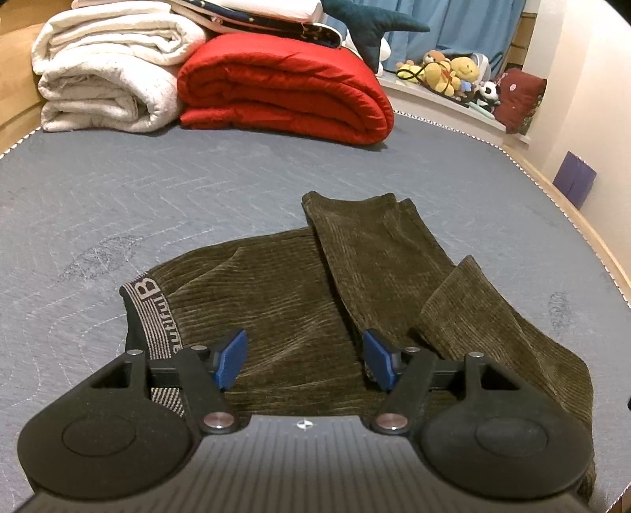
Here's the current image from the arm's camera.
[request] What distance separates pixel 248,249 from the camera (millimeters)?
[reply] 372 mm
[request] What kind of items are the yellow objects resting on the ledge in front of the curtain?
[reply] Plush toys.
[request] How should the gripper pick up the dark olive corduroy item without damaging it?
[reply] Pinch a fold gently and lift slowly.
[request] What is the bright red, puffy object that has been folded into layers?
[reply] A folded quilt.
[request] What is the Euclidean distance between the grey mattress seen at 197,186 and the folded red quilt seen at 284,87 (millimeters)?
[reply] 333 mm
